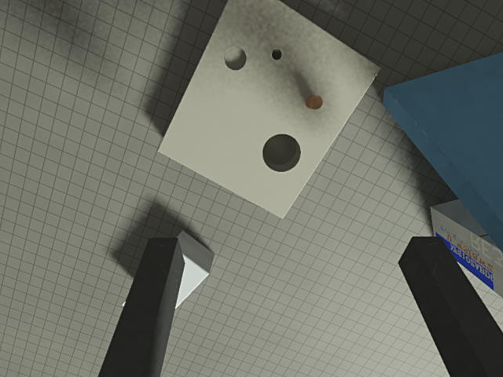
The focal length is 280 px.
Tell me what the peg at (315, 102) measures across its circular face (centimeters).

0.7

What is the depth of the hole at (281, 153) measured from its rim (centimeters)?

2.2

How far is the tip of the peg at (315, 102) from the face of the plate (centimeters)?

1.4

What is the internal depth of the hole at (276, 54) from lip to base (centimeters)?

0.9

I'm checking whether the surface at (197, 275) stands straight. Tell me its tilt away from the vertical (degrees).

90

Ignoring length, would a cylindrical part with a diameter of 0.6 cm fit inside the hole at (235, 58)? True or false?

true

